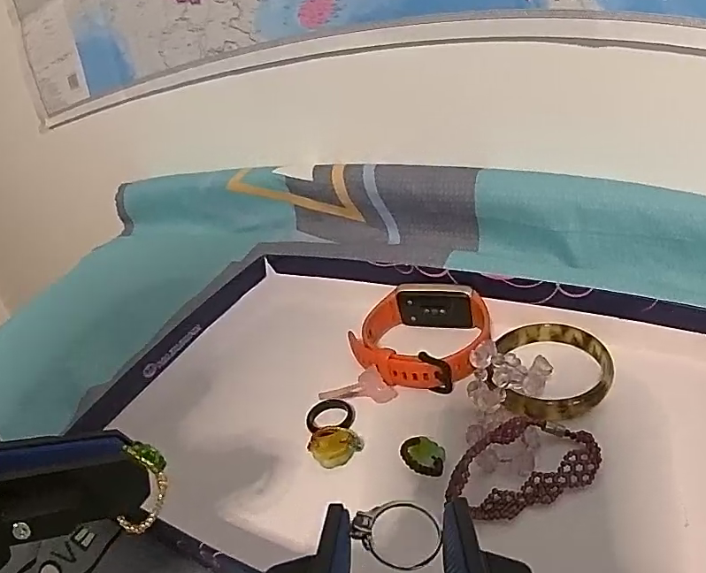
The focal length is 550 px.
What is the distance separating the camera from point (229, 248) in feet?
1.545

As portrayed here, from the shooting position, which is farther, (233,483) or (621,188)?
(621,188)

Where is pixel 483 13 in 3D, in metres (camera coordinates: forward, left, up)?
(0.319, -0.080, 0.183)

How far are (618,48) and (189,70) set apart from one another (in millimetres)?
376

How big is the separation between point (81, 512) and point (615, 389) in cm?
22.0

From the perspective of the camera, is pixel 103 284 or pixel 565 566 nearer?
pixel 565 566

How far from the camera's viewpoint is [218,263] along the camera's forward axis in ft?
1.472

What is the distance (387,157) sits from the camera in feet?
1.371

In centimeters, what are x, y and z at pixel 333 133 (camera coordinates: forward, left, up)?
(43.4, 1.7, 12.7)

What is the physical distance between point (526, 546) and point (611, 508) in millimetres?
37

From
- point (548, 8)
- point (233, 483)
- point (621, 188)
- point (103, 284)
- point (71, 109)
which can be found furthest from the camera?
point (71, 109)

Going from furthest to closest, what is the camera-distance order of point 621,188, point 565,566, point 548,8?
1. point 621,188
2. point 548,8
3. point 565,566

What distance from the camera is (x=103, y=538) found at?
8.51 inches

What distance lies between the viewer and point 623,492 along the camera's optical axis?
17.9 cm

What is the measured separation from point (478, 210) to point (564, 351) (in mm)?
146

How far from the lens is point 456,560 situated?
94mm

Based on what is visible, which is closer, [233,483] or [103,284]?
[233,483]

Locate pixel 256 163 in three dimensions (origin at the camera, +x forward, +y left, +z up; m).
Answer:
(0.497, 0.091, 0.118)

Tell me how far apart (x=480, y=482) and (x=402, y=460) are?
0.036 meters

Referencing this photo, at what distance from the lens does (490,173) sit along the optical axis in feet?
1.196

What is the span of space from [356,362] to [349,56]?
0.793 feet

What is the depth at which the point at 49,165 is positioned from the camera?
72.9 cm

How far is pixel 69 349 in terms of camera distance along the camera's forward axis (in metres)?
0.378
